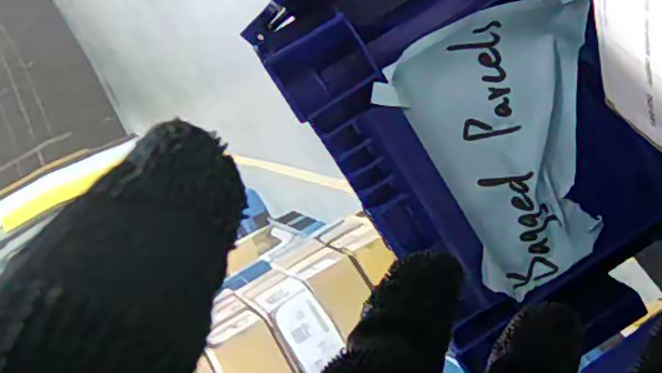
Query: What's the as-the-crow-flies distance from the surface at (x=279, y=49) to the surface at (x=177, y=362)? Report lengths in centimeters. Just the number.
Result: 23.2
Query: Determine whether the surface at (x=177, y=362) is positioned at a distance of less than 10 cm from the camera. (yes/no)
Result: yes
Query: Find which of the surface at (x=279, y=49) and the surface at (x=73, y=140) lies farther from the camera.
Result: surface at (x=73, y=140)
Query: What depth does the camera see the surface at (x=348, y=145) at? Report lengths in centimeters. Just the number.
Result: 29.8
Query: What's the distance from my viewpoint to the surface at (x=344, y=30)? Report lengths in centimeters. Just the number.
Result: 28.8
Query: what's the real distance the surface at (x=459, y=98) to the surface at (x=73, y=140)
Report lengths in centimeters. Just the number.
Result: 52.7
